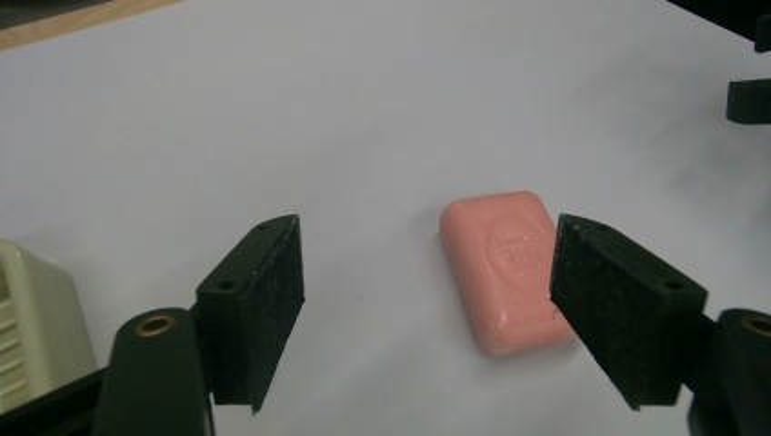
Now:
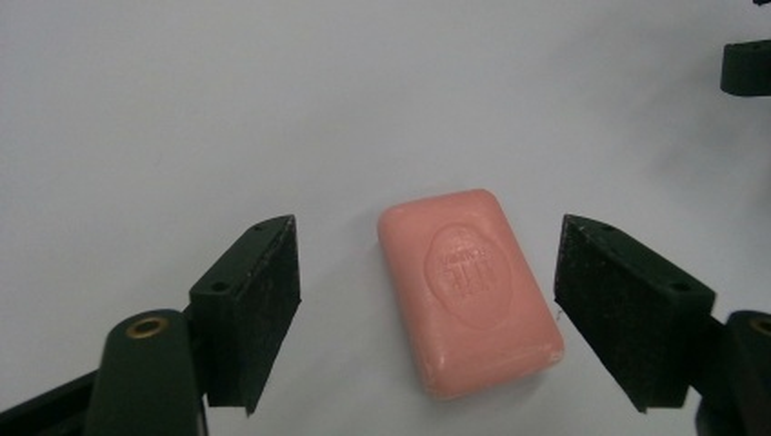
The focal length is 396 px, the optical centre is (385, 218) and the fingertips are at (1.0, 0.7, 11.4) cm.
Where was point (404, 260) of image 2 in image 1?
[467, 243]
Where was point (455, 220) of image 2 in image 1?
[508, 213]
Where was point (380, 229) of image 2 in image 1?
[444, 219]
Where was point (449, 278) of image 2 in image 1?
[506, 256]
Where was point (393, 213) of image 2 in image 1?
[456, 206]
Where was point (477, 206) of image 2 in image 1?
[525, 203]
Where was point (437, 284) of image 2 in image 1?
[496, 260]
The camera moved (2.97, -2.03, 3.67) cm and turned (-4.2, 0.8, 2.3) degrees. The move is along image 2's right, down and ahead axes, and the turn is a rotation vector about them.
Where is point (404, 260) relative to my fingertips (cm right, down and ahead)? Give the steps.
Match in image 1: (467, 243)
Lens distortion: small
Corrected for the turn = (467, 243) rotated by (4.2, -0.8, -2.3) degrees = (461, 211)
Disparity in x = 461 - 404 = 57 px
Pixels from centre = 461 - 385 = 76 px
Depth = (focal length · move right - pixels from centre · move ahead) / disparity = (396 · 2.97 - 76 · 3.67) / 57 = (1176.12 - 278.92) / 57 = 897.2 / 57 = 15.7 cm
Right of the camera = (x - centre x) · depth / focal length = (404 - 385) · 15.7 / 396 = 0.8 cm
Down from the camera = (y - centre y) · depth / focal length = (260 - 218) · 15.7 / 396 = 1.7 cm
From the fingertips = (right, down, depth) - fingertips = (0.8, 1.7, 15.7) - (1.0, 0.7, 11.4) = (-0.2, 1.0, 4.3) cm
Is that point where the fingertips would close? no
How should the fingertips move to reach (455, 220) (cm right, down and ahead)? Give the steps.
Match in image 1: (508, 213)
Lens distortion: small
Corrected for the turn = (508, 213) rotated by (4.2, -0.8, -2.3) degrees = (502, 179)
Disparity in x = 502 - 455 = 47 px
Pixels from centre = 502 - 385 = 117 px
Depth = (focal length · move right - pixels from centre · move ahead) / disparity = (396 · 2.97 - 117 · 3.67) / 47 = (1176.12 - 429.39) / 47 = 746.73 / 47 = 15.9 cm
Right of the camera = (x - centre x) · depth / focal length = (455 - 385) · 15.9 / 396 = 2.8 cm
Down from the camera = (y - centre y) · depth / focal length = (220 - 218) · 15.9 / 396 = 0.1 cm
From the fingertips = (right, down, depth) - fingertips = (2.8, 0.1, 15.9) - (1.0, 0.7, 11.4) = (1.8, -0.6, 4.5) cm
Is that point where the fingertips would close? no
